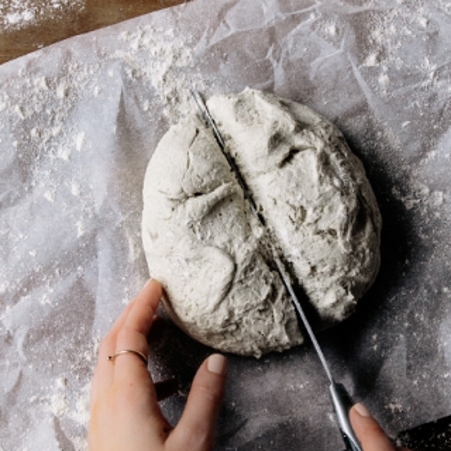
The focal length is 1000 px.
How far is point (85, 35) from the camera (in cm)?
67.3
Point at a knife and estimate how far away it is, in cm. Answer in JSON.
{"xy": [336, 389], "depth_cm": 60.9}
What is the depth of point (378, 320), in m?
0.665
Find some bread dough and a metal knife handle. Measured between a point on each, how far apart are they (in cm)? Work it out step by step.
Bread dough: pixel (236, 241), depth ≈ 60.9 cm
Metal knife handle: pixel (351, 437), depth ≈ 58.7 cm
Gap in the image plane ≈ 13.4 cm
Depth gap = 60.9 − 58.7 = 2.2 cm
Straight-line distance = √(gap in the image plane² + depth gap²) = √(13.4² + 2.2²) = 13.6 cm
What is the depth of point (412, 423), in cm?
65.3
